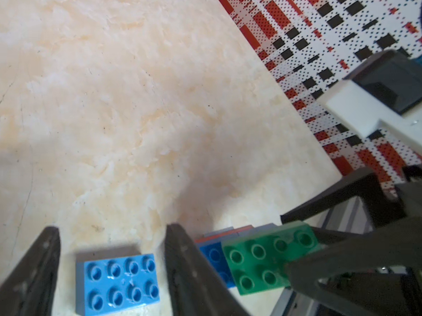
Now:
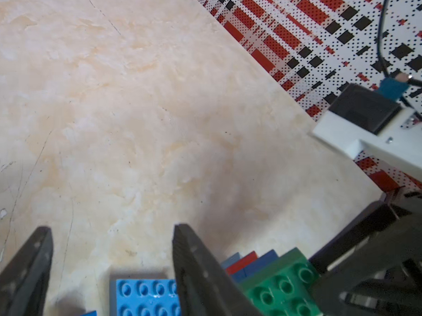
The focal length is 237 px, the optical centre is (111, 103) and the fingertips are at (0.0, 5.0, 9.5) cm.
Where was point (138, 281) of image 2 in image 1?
[109, 262]
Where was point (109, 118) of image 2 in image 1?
[85, 76]
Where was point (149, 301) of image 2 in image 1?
[121, 282]
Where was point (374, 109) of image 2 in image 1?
[409, 84]
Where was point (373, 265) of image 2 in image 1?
[366, 263]
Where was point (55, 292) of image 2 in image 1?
[2, 272]
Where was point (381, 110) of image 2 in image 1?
[417, 86]
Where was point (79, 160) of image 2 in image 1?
[45, 120]
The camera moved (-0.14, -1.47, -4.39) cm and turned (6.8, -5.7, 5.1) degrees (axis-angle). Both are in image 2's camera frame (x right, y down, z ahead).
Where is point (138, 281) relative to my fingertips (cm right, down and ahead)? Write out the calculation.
Match in image 1: (109, 262)
Lens distortion: small
Corrected for the turn = (109, 262) rotated by (-6.8, 5.7, -5.1) degrees = (151, 306)
Shift in y = 306 - 281 = 25 px
Pixels from centre = 306 - 103 = 203 px
Depth = (focal length · move down - pixels from centre · move ahead) / shift = (237 · (-1.47) - 203 · (-4.39)) / 25 = (-348.39 - (-891.17)) / 25 = 542.78 / 25 = 21.7 cm
Right of the camera ≈ 2.5 cm
Down from the camera ≈ 15.4 cm
From the fingertips = (right, down, depth) - fingertips = (2.5, 15.4, 21.7) - (0.0, 5.0, 9.5) = (2.5, 10.4, 12.2) cm
Between the fingers? no
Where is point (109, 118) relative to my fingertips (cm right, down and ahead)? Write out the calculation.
Match in image 1: (85, 76)
Lens distortion: small, but non-square pixels can throw off triangulation
Depth by eye ≈ 33.2 cm
Right of the camera = (x - centre x) · depth / focal length = (109 - 111) · 33.2 / 237 = -0.3 cm
Down from the camera = (y - centre y) · depth / focal length = (118 - 103) · 33.2 / 237 = 2.1 cm
From the fingertips = (right, down, depth) - fingertips = (-0.3, 2.1, 33.2) - (0.0, 5.0, 9.5) = (-0.3, -2.9, 23.7) cm
Between the fingers? no
